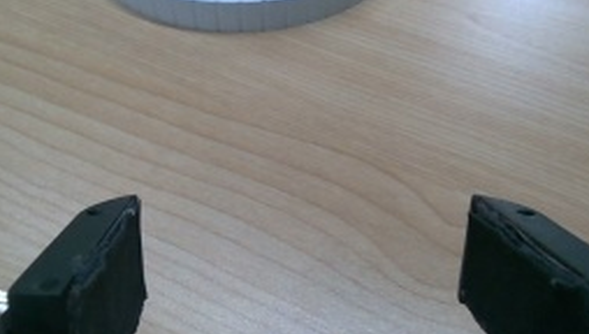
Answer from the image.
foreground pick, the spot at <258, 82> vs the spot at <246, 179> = the spot at <246, 179>
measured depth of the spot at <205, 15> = 9 in
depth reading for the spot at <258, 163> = 7 in
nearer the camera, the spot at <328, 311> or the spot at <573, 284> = the spot at <573, 284>
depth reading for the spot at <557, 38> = 9 in
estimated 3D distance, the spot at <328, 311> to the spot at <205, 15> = 5 in
